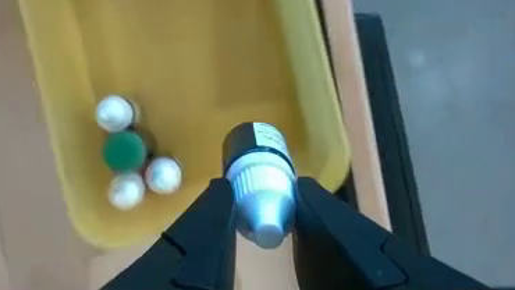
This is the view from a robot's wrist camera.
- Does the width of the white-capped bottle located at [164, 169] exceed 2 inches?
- No
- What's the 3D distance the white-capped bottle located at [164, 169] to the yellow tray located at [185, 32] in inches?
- 3.4 inches
